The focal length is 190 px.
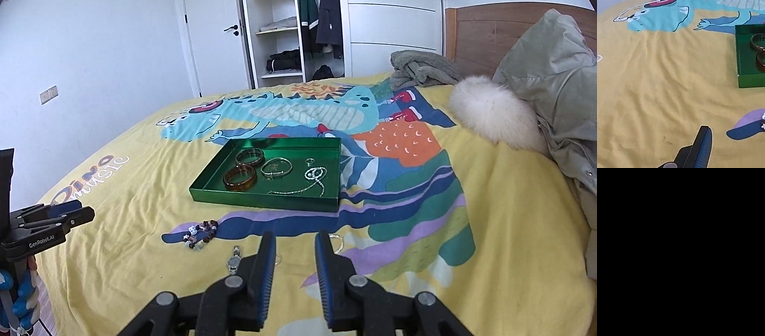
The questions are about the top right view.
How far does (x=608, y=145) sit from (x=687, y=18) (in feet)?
1.711

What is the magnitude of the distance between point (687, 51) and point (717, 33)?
118 millimetres

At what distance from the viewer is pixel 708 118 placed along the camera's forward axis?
1.118 feet

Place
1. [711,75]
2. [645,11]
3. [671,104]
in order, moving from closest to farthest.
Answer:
[671,104] < [711,75] < [645,11]

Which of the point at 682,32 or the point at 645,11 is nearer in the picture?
the point at 682,32

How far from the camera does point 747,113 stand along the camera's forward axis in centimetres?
32.0

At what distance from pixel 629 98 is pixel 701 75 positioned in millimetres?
172

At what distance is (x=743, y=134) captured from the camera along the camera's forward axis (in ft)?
0.970

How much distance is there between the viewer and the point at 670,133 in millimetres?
333

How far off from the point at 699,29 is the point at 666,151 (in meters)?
0.411

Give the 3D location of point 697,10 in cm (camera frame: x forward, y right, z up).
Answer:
(72.7, 5.5, 29.1)

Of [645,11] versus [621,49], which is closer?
[621,49]

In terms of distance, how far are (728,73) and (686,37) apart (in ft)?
0.713

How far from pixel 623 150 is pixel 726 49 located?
0.343 meters

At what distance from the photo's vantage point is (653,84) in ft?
1.450

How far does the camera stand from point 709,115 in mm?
344

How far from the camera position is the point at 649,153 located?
0.310 metres

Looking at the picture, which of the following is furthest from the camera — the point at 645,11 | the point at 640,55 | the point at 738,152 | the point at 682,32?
the point at 645,11

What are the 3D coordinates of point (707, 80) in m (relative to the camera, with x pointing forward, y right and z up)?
(0.409, 0.057, 0.008)

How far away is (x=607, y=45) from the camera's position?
67.7 cm

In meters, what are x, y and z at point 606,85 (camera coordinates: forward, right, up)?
(0.488, -0.206, -0.003)

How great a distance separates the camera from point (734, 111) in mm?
332
